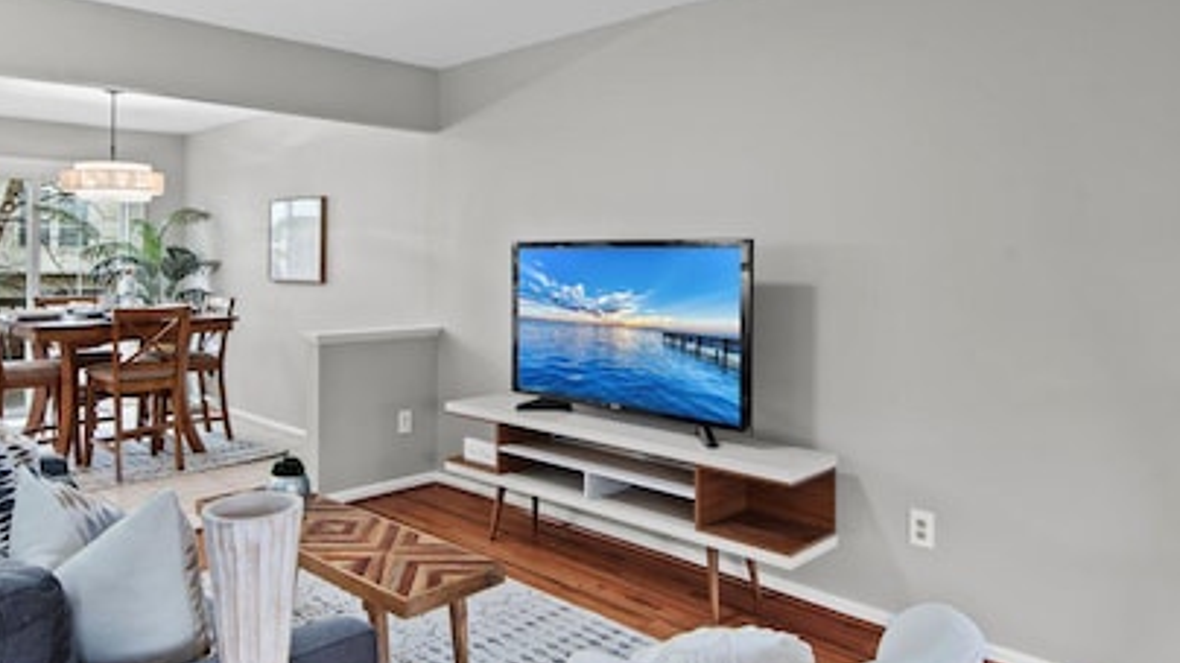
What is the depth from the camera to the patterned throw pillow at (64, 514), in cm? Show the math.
Opposite edges: (16, 483), (122, 516)
True size across the line of sight ≈ 22.4 cm
Apparent size = sqrt((122 - 16)^2 + (516 - 483)^2) = 111 px
Focal length ≈ 860 px
Distance = focal length * true size / apparent size = 860 * 22.4 / 111 = 173.5 cm
